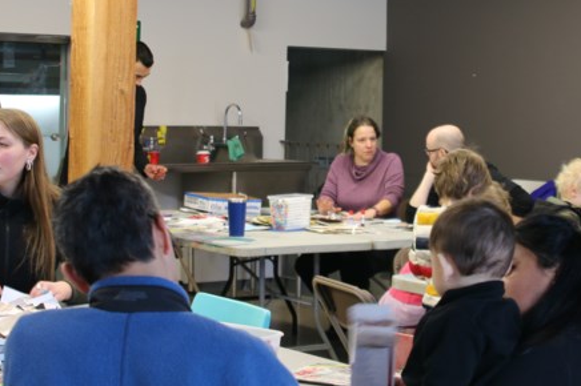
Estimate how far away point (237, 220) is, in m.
6.445
